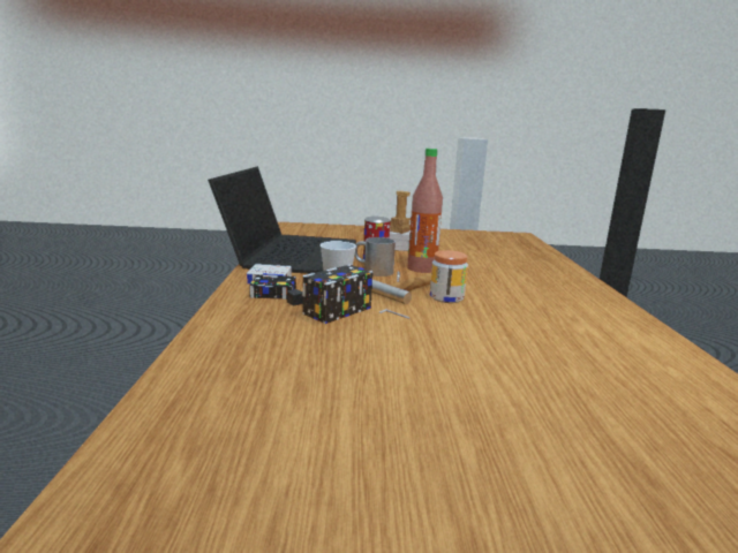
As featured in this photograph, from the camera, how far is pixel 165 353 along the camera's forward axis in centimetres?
79.0

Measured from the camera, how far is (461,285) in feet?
3.473

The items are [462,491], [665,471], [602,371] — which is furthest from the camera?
[602,371]

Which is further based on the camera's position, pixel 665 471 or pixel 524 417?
pixel 524 417

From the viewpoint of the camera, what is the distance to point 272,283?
104.8cm

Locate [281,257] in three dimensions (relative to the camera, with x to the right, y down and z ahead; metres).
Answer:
(-0.223, -0.049, 1.302)

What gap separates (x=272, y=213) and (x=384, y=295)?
1.966ft

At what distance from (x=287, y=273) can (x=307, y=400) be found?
51.2cm

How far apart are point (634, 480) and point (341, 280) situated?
554 millimetres

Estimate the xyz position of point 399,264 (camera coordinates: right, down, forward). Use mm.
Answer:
(81, -32, 1339)

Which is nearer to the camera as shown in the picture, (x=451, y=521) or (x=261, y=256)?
(x=451, y=521)

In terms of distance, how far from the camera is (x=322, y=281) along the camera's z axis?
0.918 meters

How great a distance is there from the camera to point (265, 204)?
1.488 meters

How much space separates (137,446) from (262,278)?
546 millimetres

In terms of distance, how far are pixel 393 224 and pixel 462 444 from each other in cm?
93.5

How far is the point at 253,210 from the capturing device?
1380 millimetres

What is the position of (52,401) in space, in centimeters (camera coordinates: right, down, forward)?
(-141.6, 56.0, 227.1)

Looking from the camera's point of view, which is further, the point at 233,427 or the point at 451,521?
the point at 233,427

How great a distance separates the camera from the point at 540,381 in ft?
2.484

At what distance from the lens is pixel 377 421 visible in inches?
25.17

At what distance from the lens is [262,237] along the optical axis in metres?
1.395

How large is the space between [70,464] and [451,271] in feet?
2.395

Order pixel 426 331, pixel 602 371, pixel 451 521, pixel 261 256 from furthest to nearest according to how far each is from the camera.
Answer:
pixel 261 256 > pixel 426 331 > pixel 602 371 > pixel 451 521
